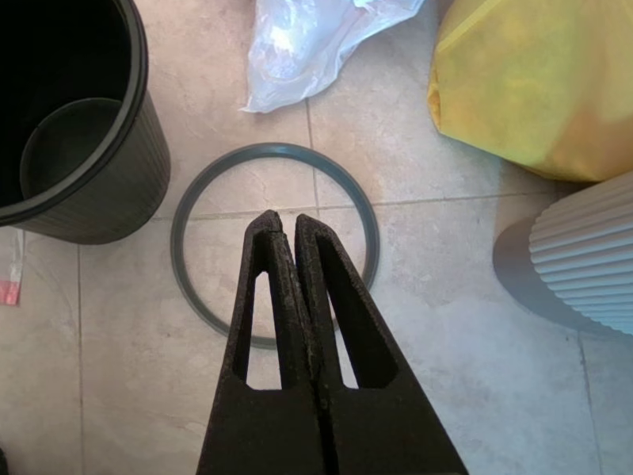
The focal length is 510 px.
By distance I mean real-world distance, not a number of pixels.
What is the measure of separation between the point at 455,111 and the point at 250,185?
0.261m

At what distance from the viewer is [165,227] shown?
2.064 ft

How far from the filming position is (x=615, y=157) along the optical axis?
1.639 ft

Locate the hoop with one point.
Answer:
(274, 148)

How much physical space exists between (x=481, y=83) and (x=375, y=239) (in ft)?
0.692

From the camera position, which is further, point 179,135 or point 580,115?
point 179,135

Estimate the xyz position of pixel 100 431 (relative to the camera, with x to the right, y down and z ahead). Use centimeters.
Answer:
(-26.1, 23.6, 57.7)

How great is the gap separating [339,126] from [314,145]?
0.041 m

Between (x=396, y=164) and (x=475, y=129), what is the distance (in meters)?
0.102

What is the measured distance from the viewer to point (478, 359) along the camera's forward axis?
637 millimetres

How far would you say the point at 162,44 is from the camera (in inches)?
25.98

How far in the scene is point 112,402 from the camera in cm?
58.4

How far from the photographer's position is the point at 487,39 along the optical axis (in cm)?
56.6

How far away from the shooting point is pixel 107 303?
603 mm

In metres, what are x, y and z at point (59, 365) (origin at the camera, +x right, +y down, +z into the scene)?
(-0.316, 0.157, 0.583)

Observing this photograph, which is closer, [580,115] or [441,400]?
[580,115]

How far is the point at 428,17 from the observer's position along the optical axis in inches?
27.33
